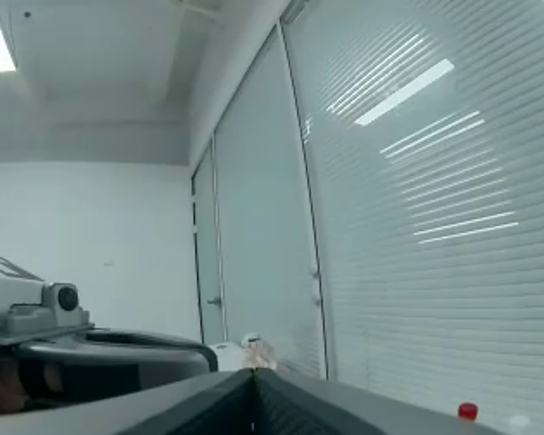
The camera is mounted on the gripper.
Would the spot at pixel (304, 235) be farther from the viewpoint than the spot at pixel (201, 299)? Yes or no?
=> No.
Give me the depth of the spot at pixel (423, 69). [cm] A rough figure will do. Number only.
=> 57
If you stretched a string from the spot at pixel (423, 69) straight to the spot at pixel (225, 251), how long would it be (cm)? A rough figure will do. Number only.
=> 151
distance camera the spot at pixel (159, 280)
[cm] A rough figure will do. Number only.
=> 243
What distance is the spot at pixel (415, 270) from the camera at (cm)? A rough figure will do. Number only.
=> 60
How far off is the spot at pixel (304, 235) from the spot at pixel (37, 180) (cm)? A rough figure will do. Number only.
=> 280
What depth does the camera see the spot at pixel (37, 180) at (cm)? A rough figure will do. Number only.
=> 209
